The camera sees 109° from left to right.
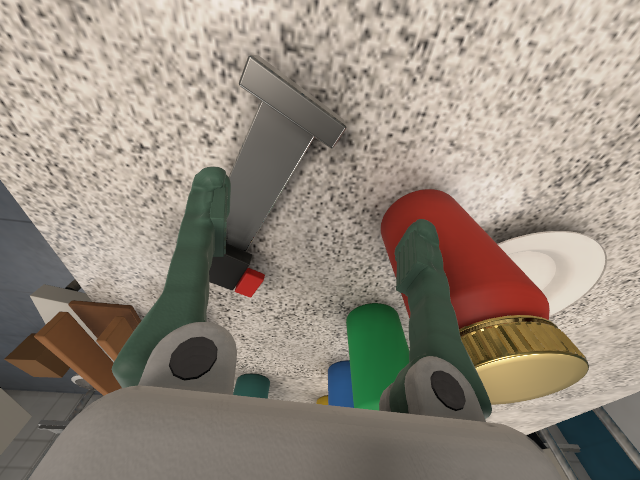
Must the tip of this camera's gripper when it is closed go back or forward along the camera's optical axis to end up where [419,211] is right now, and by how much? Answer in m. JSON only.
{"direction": "forward", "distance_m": 0.052}

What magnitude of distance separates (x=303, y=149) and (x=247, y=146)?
0.143 feet

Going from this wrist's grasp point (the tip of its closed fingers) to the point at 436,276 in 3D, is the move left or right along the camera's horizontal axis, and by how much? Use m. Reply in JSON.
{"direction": "right", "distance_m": 0.051}

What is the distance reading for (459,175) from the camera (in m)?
0.206

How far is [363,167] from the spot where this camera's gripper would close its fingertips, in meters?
0.091

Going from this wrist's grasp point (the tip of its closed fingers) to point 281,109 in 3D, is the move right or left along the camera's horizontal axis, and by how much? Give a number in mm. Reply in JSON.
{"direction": "left", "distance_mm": 25}

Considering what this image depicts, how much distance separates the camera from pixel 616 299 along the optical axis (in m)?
0.311

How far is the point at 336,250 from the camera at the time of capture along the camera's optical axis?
10.27 inches

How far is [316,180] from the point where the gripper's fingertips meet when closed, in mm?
85

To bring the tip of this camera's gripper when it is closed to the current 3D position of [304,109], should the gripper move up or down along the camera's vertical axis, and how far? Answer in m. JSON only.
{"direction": "up", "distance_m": 0.068}

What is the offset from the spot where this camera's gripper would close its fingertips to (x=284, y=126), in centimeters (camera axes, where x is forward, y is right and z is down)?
(3.6, -2.7, -7.0)

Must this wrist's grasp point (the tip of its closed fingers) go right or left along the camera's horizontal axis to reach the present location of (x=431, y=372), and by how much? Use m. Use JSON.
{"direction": "right", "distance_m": 0.030}

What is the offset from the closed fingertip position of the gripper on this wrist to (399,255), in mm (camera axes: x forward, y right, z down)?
(1, 46, 23)

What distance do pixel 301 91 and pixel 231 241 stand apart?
0.510 ft

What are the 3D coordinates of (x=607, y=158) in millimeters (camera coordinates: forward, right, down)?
(196, 244, -69)

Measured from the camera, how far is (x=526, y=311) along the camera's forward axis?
117 millimetres

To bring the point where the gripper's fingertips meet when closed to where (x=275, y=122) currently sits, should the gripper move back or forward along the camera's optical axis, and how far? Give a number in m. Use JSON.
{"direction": "forward", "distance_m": 0.034}

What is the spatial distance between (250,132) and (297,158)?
1.55 inches

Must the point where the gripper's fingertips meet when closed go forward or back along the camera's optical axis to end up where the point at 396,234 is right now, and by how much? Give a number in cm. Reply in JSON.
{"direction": "forward", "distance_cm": 5.8}

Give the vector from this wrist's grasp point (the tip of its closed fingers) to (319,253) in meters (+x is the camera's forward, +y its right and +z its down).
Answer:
(0.129, -0.001, 0.030)
